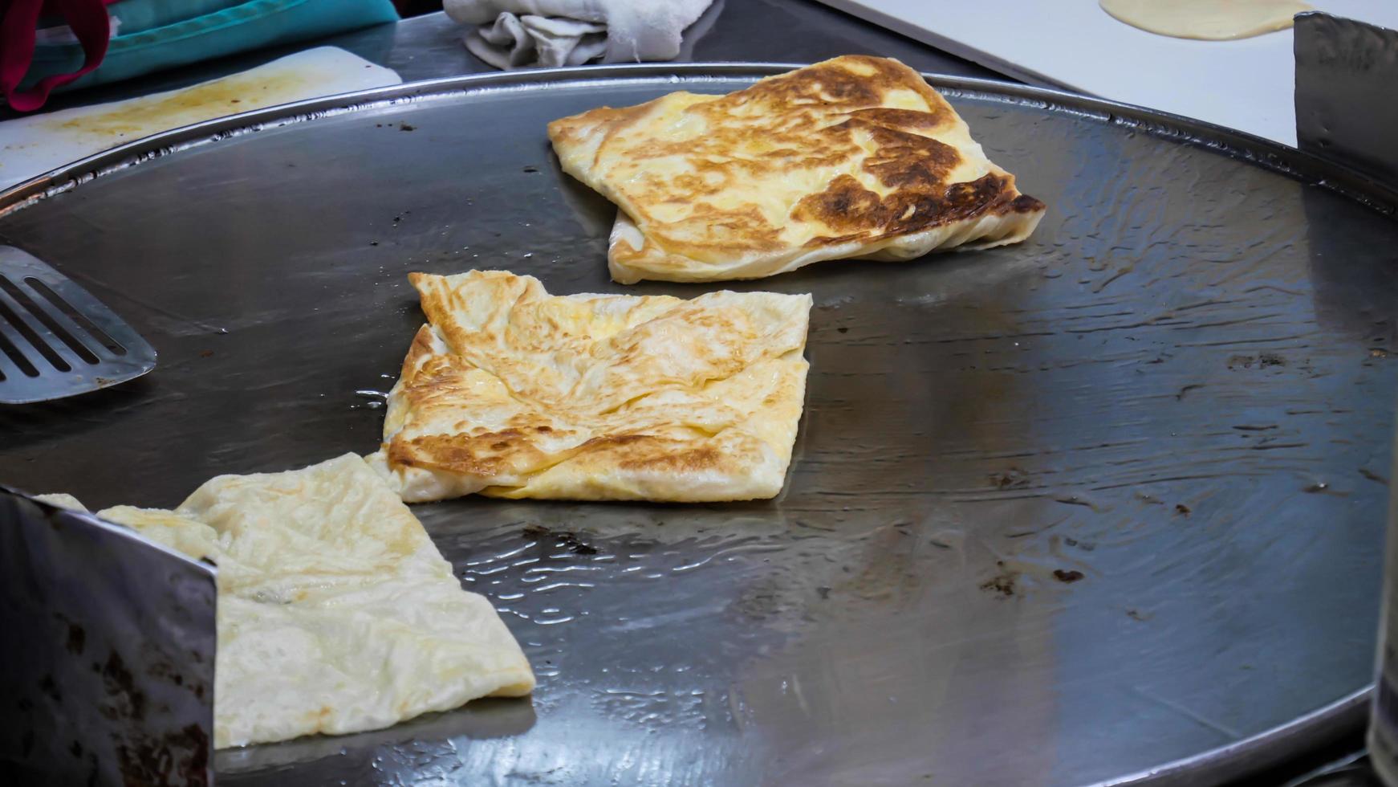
distance from the pale uncooked roti at (331, 605) to the square folded flatbread at (791, 173) is roughly 320 mm
Looking at the square folded flatbread at (791, 173) and the pale uncooked roti at (331, 605), what sits nearer the lens is the pale uncooked roti.
